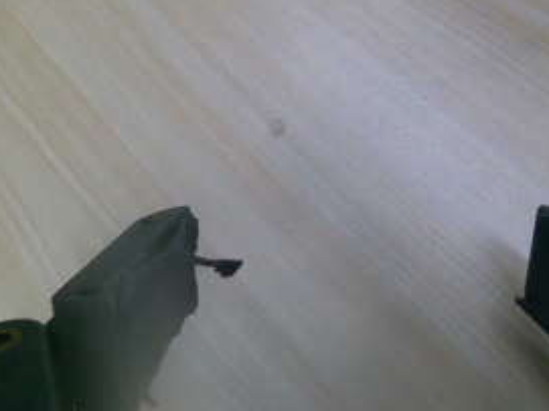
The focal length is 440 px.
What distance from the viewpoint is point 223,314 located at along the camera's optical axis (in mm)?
139

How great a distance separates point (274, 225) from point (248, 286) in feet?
0.067

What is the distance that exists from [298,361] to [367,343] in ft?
0.069

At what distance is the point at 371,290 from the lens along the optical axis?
12.5 centimetres

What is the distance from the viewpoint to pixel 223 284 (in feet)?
0.464

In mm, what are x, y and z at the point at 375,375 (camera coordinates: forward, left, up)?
(119, -28, -47)

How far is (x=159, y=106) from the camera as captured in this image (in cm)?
16.6

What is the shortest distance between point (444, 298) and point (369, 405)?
0.036m

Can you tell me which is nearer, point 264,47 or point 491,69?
point 491,69

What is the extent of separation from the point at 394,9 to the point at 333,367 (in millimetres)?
115

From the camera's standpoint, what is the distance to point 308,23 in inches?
5.97

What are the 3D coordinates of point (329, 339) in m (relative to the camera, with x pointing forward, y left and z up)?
(0.126, -0.016, -0.039)

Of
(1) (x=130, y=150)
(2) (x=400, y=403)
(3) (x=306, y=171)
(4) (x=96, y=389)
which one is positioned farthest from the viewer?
(1) (x=130, y=150)

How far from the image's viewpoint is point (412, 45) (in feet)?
0.448

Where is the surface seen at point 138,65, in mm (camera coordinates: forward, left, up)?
(174, 51, 54)

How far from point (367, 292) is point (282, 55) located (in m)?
0.085

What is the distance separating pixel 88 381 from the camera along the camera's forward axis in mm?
69

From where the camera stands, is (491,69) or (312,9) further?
(312,9)

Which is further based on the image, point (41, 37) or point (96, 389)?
point (41, 37)

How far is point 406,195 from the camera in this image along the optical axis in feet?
0.418

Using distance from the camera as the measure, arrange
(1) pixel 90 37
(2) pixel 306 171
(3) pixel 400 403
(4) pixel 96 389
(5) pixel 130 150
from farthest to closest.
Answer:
(1) pixel 90 37 → (5) pixel 130 150 → (2) pixel 306 171 → (3) pixel 400 403 → (4) pixel 96 389

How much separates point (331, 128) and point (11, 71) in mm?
145

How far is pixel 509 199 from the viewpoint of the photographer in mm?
117
